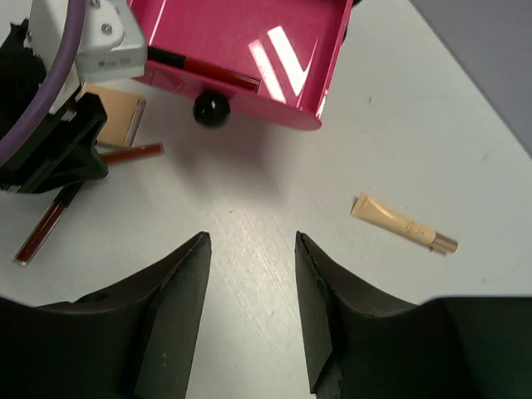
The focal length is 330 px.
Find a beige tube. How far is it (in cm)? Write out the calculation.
Pixel: (403, 225)
Edge pixels: (353, 202), (454, 252)
Size in pixels = sqrt((454 - 353)**2 + (252 - 202)**2) = 113 px
Physical size ~ 13.0 cm
Distance from the camera = focal length * physical size / size in pixels = 330 * 13.0 / 113 = 38.0 cm
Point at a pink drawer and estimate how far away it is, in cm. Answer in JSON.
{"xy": [242, 42], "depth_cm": 28.3}
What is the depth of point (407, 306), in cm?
7.3
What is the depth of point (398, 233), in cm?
37.7
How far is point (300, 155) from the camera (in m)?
0.392
